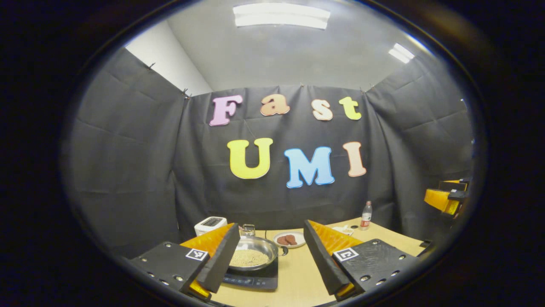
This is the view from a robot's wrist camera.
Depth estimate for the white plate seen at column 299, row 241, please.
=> 25.5 in
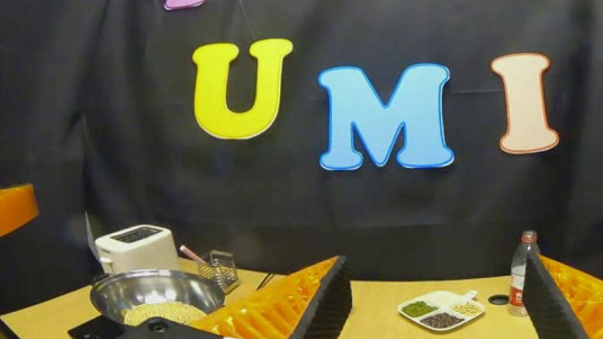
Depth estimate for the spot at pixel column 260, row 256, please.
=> 42.6 in
